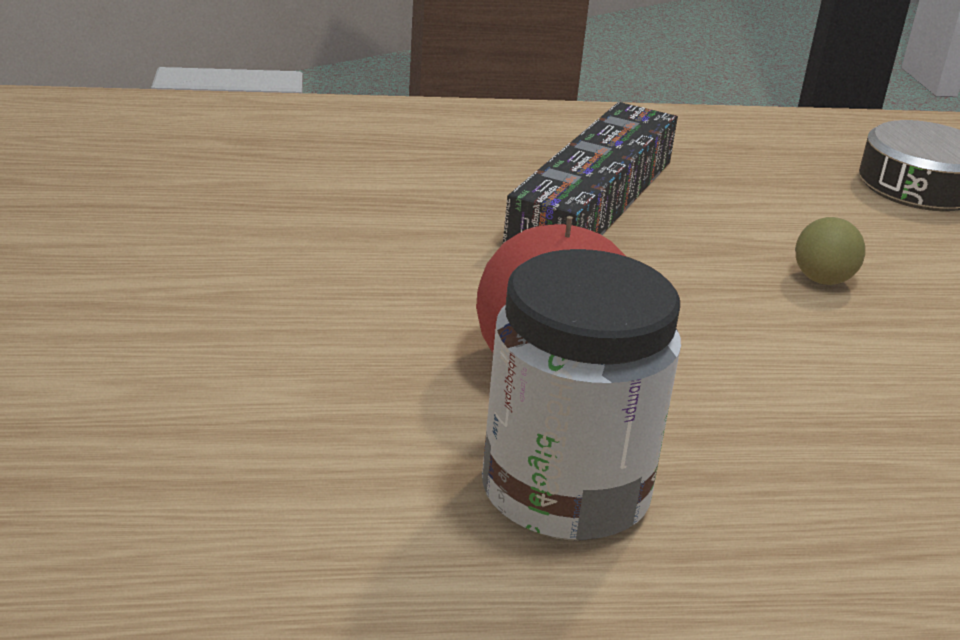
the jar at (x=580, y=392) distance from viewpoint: 45 cm
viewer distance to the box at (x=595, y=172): 73 cm
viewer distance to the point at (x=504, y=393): 47 cm
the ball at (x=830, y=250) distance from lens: 68 cm
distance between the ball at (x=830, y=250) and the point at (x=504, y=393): 29 cm
